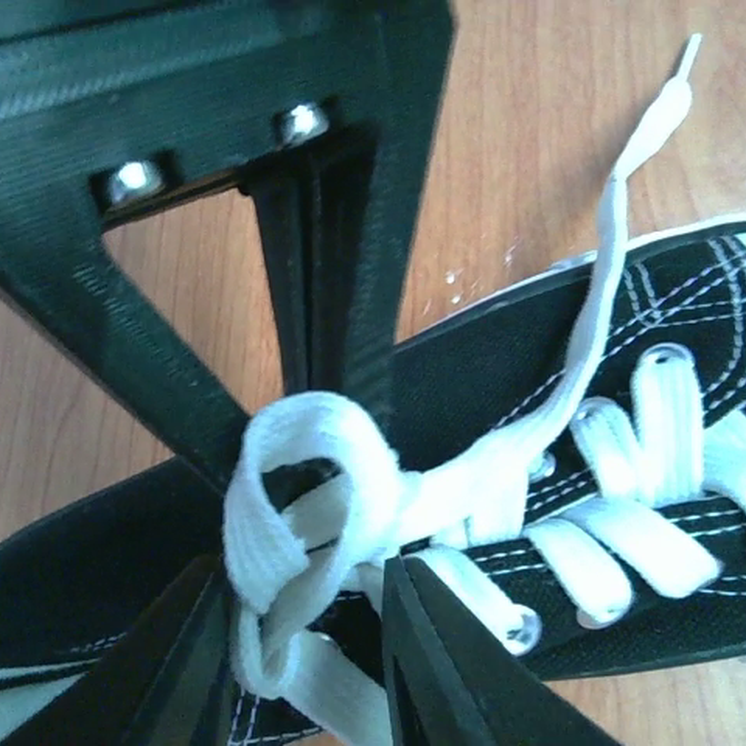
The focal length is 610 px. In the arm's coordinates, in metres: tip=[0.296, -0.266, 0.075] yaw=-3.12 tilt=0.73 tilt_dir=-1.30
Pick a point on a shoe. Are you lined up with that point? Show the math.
Shoe: at (594, 465)
Going straight down, the gripper lands at: (310, 595)
Error right in the picture ~ 0.047 m
Error up in the picture ~ 0.022 m
Picture right, in the arm's axes = (cos(yaw), sin(yaw)) = (cos(-3.12), sin(-3.12)) = (-1.000, -0.022)
Picture up, in the arm's axes = (-sin(yaw), cos(yaw)) = (0.022, -1.000)
Move = error right * picture right + error up * picture up = 0.047 * (-1.000, -0.022) + 0.022 * (0.022, -1.000) = (-0.047, -0.023) m
New position = tip + move = (0.296, -0.266) + (-0.047, -0.023) = (0.249, -0.289) m
Length of the move = sqrt((-0.047)**2 + (-0.023)**2) = 0.052 m
Lined up (within 0.02 m)? 0.052 >= 0.02, so no
